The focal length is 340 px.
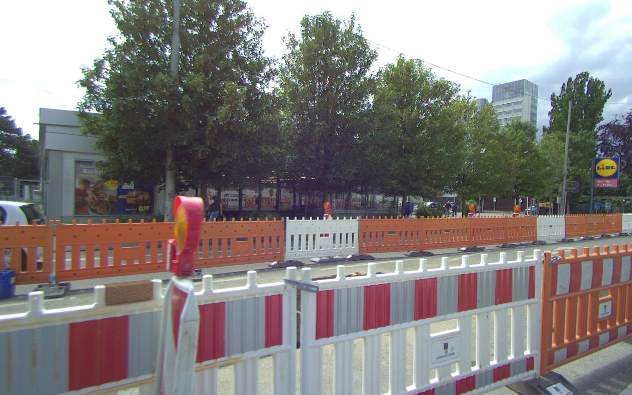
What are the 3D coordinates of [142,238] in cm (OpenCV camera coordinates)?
(-321, 73, 642)

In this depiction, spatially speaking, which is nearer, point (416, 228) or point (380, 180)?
point (416, 228)

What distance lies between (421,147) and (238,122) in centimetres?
1081

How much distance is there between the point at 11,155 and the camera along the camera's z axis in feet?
244

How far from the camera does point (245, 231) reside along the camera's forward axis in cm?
765

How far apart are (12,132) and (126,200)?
73.8 meters

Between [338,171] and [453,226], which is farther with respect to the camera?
[338,171]

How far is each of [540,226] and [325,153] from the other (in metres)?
9.98

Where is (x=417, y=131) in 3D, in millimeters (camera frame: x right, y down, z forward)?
(5537, -3432, 18678)

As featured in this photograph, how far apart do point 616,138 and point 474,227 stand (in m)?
82.9

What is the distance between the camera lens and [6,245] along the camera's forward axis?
5.43 metres

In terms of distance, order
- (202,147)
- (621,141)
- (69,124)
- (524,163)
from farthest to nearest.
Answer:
1. (621,141)
2. (524,163)
3. (69,124)
4. (202,147)

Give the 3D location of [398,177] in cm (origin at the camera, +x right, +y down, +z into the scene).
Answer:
(498, -115, 2072)

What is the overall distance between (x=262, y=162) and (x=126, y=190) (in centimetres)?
694

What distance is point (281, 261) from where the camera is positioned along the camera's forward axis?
818 cm

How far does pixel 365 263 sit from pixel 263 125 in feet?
21.8

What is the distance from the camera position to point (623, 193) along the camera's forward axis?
1705 inches

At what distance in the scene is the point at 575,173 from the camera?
42.3 metres

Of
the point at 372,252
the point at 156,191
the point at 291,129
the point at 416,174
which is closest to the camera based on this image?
the point at 372,252

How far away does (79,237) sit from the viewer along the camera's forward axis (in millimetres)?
5889

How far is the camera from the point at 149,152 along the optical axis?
13.1 metres

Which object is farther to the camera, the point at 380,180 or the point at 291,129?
the point at 380,180

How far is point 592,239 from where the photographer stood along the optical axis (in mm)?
14406
